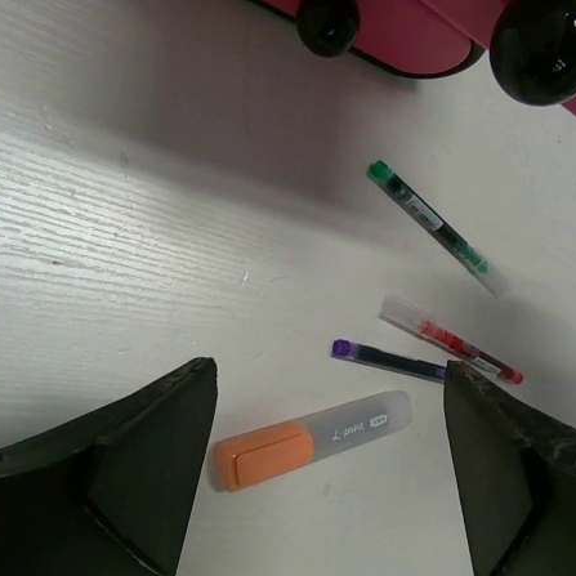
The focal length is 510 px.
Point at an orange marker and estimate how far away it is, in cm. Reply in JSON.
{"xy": [250, 458], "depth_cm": 23.1}
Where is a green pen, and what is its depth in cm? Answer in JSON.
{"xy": [400, 192], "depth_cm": 30.3}
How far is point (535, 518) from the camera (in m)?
0.076
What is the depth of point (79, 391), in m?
0.201
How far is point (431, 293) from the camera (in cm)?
32.6
